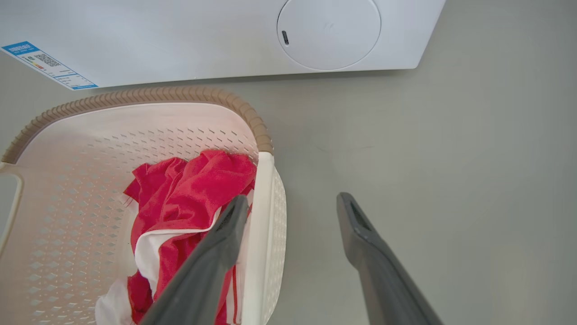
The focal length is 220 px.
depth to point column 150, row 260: 21cm
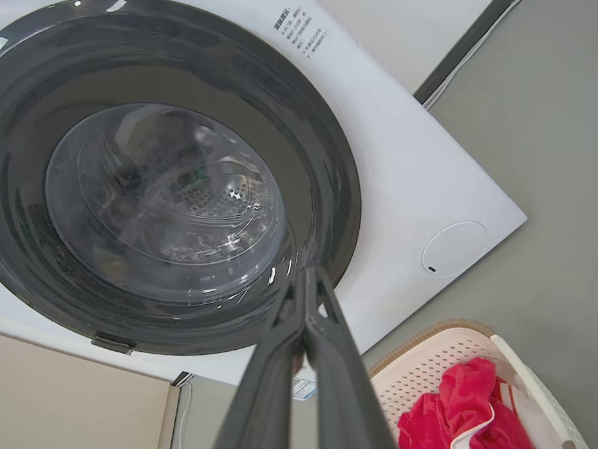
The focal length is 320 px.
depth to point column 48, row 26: 31cm
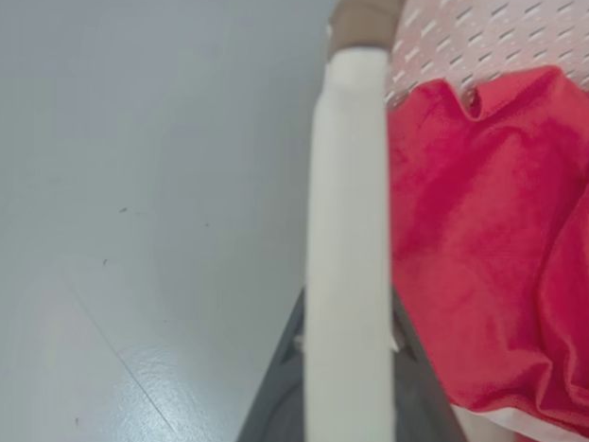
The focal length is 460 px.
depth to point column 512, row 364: 16cm
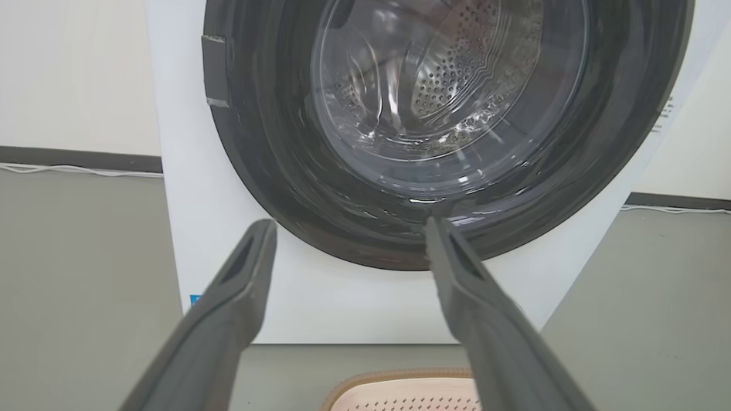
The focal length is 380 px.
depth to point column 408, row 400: 51cm
